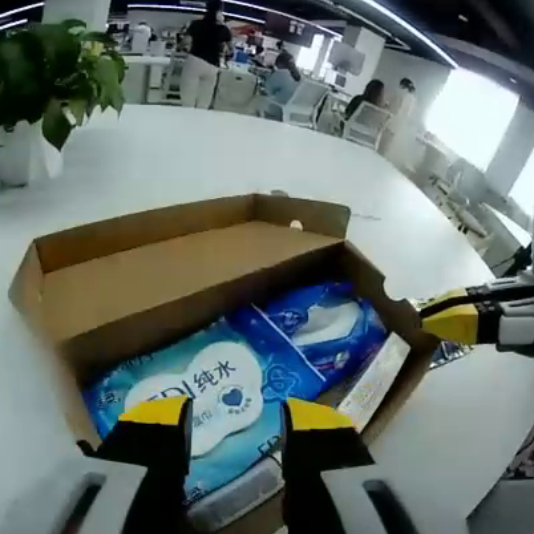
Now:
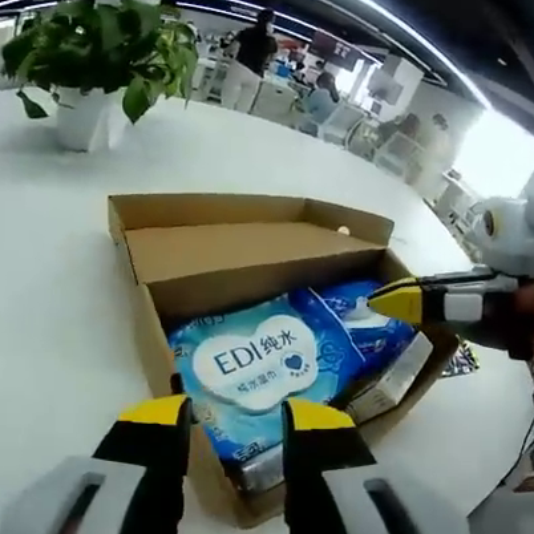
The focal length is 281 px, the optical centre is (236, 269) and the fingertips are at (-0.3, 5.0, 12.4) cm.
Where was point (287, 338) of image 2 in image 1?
[225, 369]
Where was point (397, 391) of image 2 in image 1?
[365, 411]
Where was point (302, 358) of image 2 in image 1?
[243, 391]
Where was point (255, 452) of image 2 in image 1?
[198, 496]
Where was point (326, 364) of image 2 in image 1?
[273, 393]
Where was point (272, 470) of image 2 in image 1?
[220, 511]
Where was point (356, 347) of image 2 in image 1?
[313, 365]
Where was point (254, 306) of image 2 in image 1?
[186, 337]
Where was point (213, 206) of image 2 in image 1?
[145, 226]
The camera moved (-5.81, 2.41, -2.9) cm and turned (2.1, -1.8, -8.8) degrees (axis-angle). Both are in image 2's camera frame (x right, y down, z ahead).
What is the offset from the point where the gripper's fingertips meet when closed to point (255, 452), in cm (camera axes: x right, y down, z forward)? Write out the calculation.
Same point in image 1: (198, 496)
Lens distortion: too large to triangulate
Estimated depth ≈ 16.5 cm
Right of the camera ≈ 1.3 cm
Down from the camera ≈ 12.7 cm
From the fingertips = (right, down, depth) − fingertips = (1.3, 12.7, 16.5) − (-0.3, 5.0, 12.4) = (1.6, 7.7, 4.1) cm
Between the fingers? no
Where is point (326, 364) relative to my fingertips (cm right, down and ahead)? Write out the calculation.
Same point in image 1: (273, 393)
Lens distortion: too large to triangulate
Estimated depth ≈ 22.3 cm
Right of the camera ≈ 7.7 cm
Down from the camera ≈ 8.2 cm
From the fingertips = (right, down, depth) − fingertips = (7.7, 8.2, 22.3) − (-0.3, 5.0, 12.4) = (8.0, 3.2, 9.9) cm
Between the fingers? no
